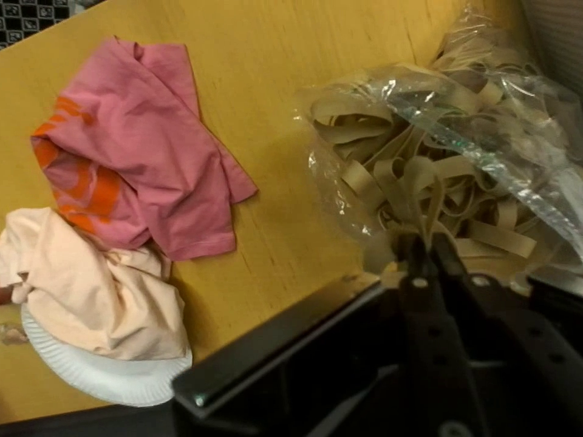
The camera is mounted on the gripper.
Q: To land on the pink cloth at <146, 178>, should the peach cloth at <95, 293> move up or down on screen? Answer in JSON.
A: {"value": "up"}
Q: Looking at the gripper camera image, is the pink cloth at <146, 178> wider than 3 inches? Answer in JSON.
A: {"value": true}
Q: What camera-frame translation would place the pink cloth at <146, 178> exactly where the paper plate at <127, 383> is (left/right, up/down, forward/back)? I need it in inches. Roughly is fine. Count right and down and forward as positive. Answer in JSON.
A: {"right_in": -5, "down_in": 10, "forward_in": 8}
